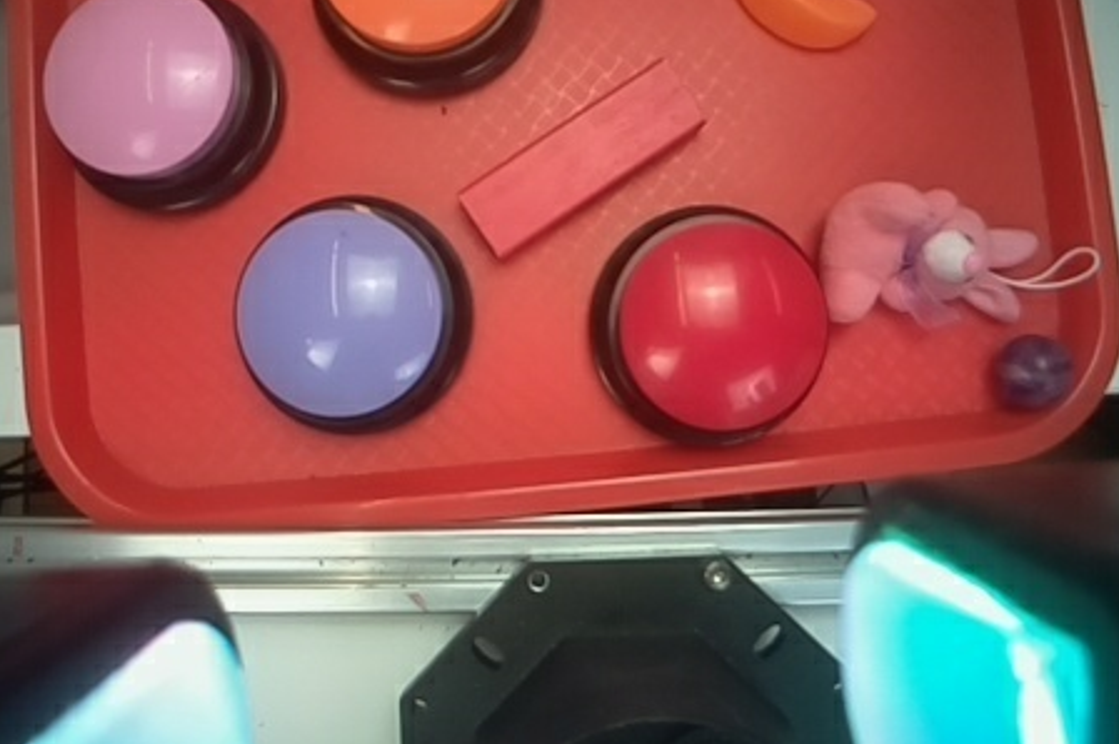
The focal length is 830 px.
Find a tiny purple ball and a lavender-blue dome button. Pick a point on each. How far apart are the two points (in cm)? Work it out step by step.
Tiny purple ball: at (1032, 370), depth ≈ 29.3 cm
Lavender-blue dome button: at (350, 308), depth ≈ 27.0 cm
Difference in the image plane ≈ 24.1 cm
Depth difference = 29.3 - 27.0 = 2.3 cm
Total distance = √(difference in the image plane² + depth difference²) = √(24.1² + 2.3²) = 24.2 cm
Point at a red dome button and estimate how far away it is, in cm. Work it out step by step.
Location: (713, 323)
Edges: (595, 328), (828, 328)
Size in the image = 828 - 595 = 233 px
True size ≈ 7.9 cm
Depth = focal length · true size / size in the image = 830 · 7.9 / 233 = 28.1 cm
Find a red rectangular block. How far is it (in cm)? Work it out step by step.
Location: (583, 156)
Edges: (477, 230), (682, 93)
Size in the image = √((682 - 477)² + (230 - 93)²) = 247 px
True size ≈ 8.9 cm
Depth = focal length · true size / size in the image = 830 · 8.9 / 247 = 29.9 cm
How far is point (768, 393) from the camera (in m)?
0.271
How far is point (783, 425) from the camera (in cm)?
30.4
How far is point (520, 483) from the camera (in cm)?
28.9
